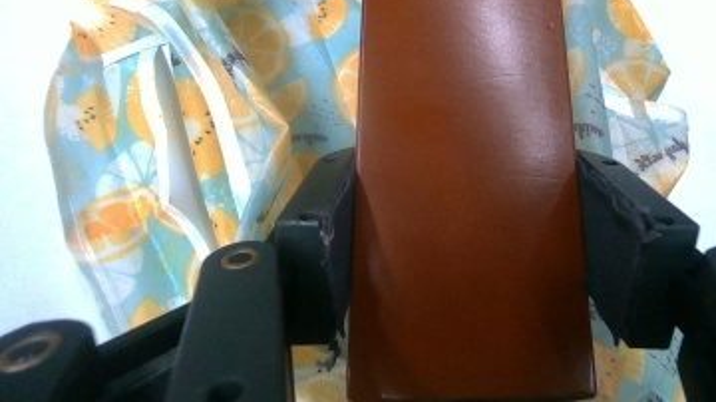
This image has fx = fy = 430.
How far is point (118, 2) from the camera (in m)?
0.194
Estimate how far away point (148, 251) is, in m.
0.182
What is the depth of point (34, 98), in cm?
19.8
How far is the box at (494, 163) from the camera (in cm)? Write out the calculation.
Physical size ≈ 4.3 cm
Opposite edges: (357, 163), (575, 163)
Size in the image = 575 − 357 = 218 px
Depth = focal length × physical size ÷ size in the image = 430 × 4.3 ÷ 218 = 8.5 cm
